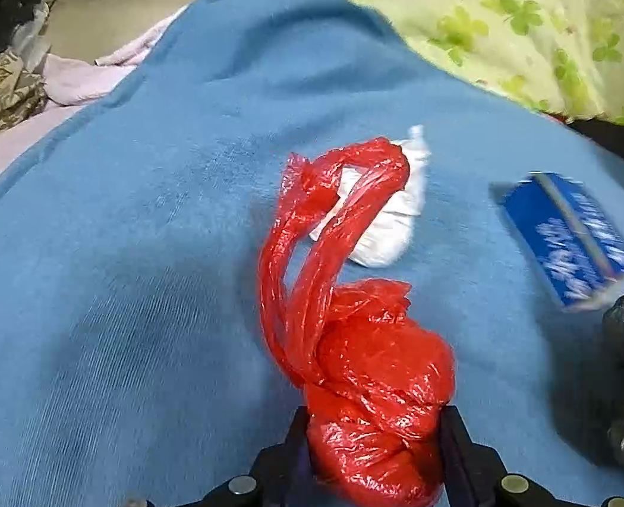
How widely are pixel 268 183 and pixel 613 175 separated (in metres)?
0.52

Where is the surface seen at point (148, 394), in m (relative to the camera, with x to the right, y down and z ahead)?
(-0.068, 0.053, 0.129)

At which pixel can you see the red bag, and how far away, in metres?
[374,390], 0.098 metres

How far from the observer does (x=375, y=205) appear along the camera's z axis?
12.2cm

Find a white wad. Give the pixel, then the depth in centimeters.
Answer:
(395, 223), 17.6 centimeters

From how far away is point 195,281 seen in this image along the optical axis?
16.7cm

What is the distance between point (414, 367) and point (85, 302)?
15.1 cm

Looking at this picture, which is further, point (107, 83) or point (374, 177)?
point (107, 83)

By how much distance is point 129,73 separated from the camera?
1.092ft

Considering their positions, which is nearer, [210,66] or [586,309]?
[586,309]

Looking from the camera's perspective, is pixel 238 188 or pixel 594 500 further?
pixel 238 188

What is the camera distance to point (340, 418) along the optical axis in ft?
0.31

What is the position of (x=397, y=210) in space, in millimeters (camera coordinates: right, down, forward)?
(41, -22, 174)

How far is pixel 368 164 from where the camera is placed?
133mm

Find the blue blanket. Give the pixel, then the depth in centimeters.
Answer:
(106, 330), 14.5 centimeters

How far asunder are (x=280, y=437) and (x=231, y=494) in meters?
0.06

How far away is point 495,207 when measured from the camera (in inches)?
9.46

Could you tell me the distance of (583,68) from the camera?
0.54m

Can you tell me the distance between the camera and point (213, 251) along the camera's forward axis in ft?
0.59

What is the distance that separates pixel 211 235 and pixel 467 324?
14.0cm
